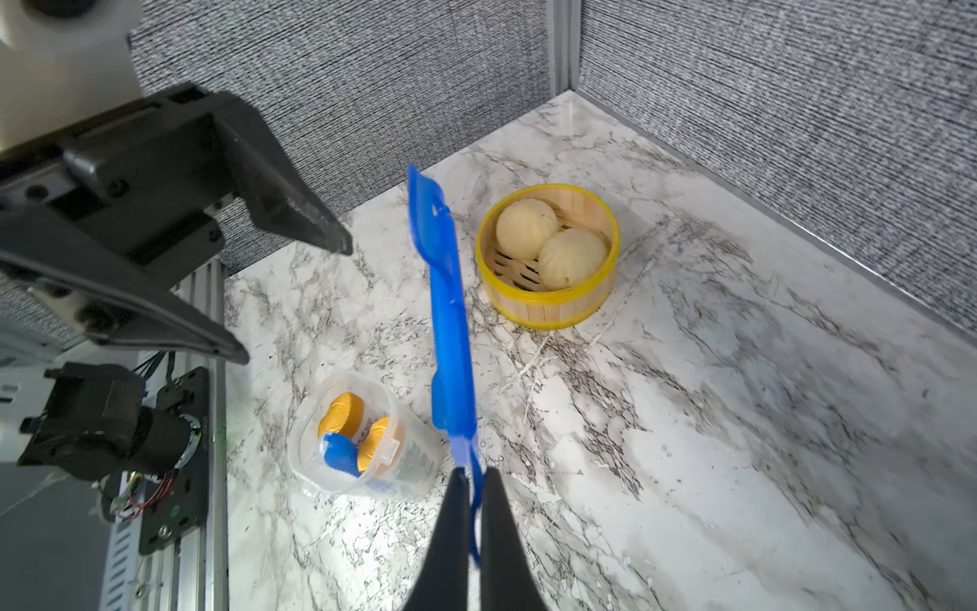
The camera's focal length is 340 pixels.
(1) What's the actual width across the yellow bamboo steamer at [549, 307]?
Solution: Edge to edge, the yellow bamboo steamer at [549, 307] spans 15.8 cm.
(2) the depth at the yellow bamboo steamer at [549, 307]?
Solution: The camera is separated from the yellow bamboo steamer at [549, 307] by 36.4 cm.
